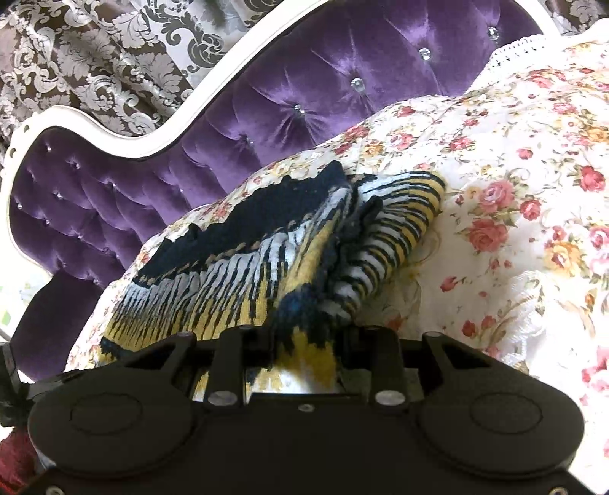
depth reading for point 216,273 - 21.9 cm
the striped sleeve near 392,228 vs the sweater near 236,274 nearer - the striped sleeve
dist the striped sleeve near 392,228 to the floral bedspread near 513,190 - 8.2 cm
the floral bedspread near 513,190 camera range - 13.1 cm
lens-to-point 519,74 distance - 19.2 cm
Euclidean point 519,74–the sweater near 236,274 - 34.2 cm
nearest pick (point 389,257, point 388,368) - point 388,368
